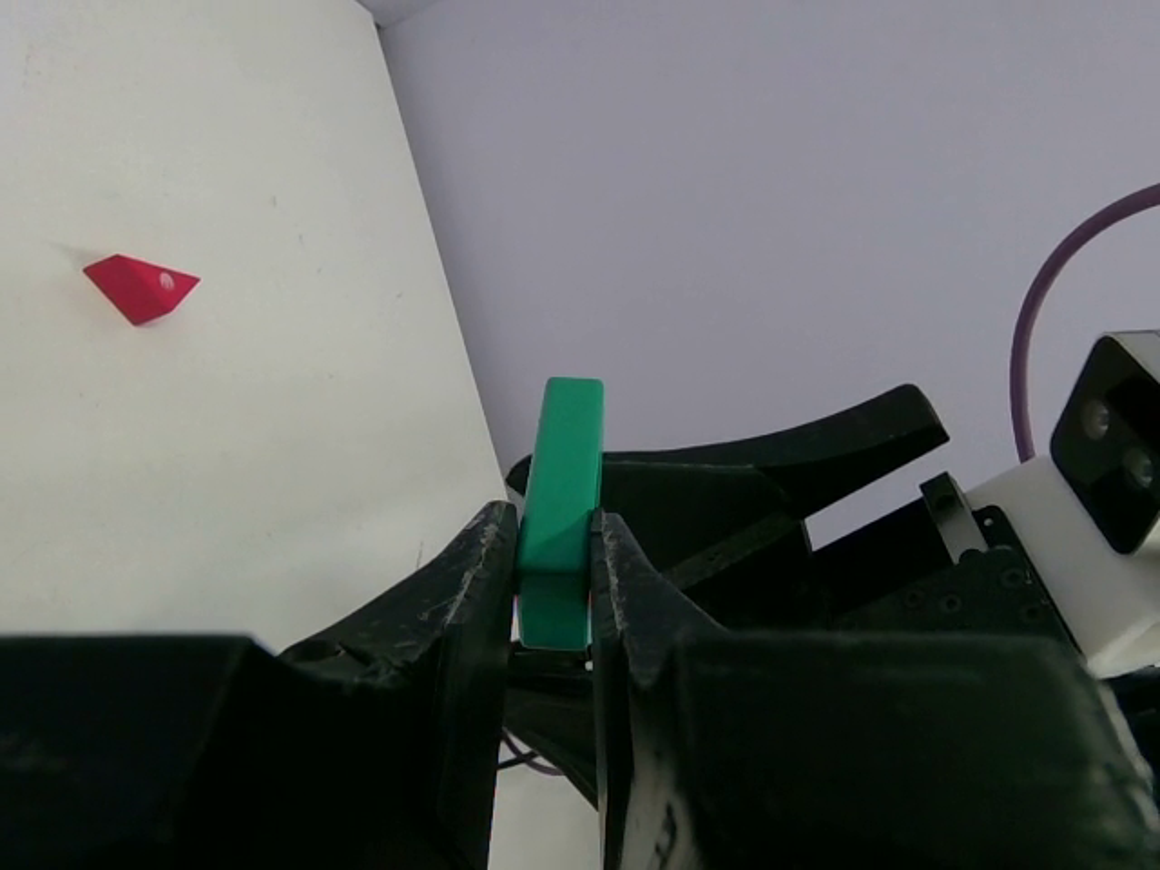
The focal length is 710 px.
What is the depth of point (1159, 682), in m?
0.193
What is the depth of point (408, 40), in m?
0.886
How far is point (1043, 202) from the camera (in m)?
0.714
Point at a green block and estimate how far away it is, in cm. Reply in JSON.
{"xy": [562, 502], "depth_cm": 14.5}
